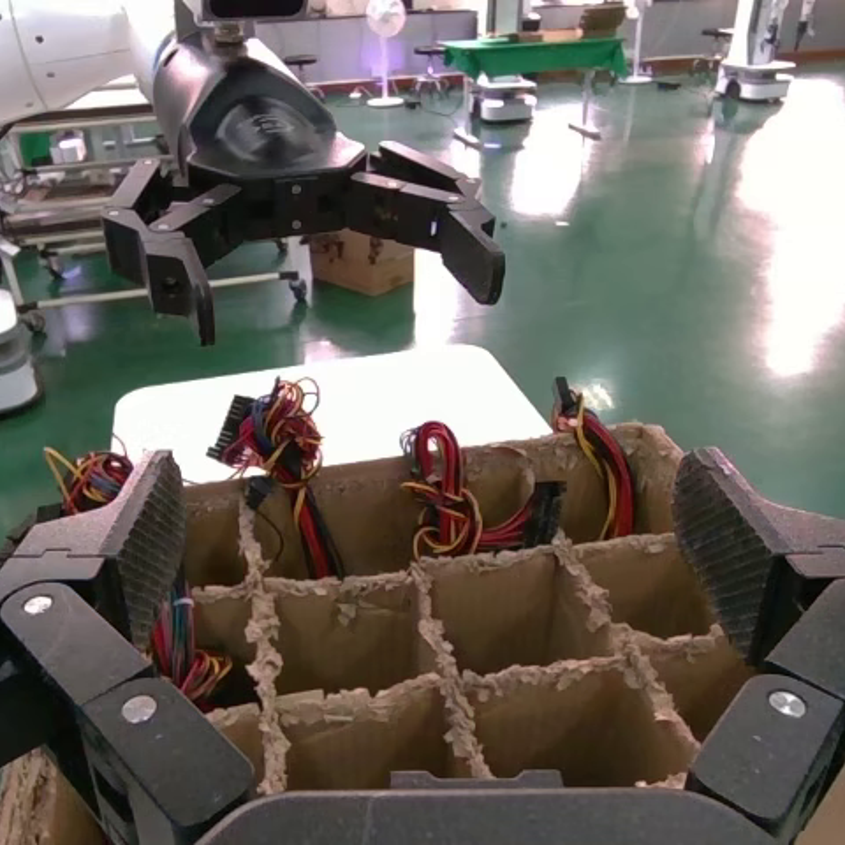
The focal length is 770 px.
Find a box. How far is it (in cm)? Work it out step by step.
Position in the image: (361, 263)
Edges: (312, 251), (411, 276)
Apparent size = √((411 - 312)² + (276 - 251)²) = 102 px
Physical size ≈ 46.5 cm
Distance from the camera = focal length × physical size / apparent size = 770 × 46.5 / 102 = 351.0 cm
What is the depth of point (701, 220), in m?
4.173
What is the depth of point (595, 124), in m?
6.021
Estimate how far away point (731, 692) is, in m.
0.425
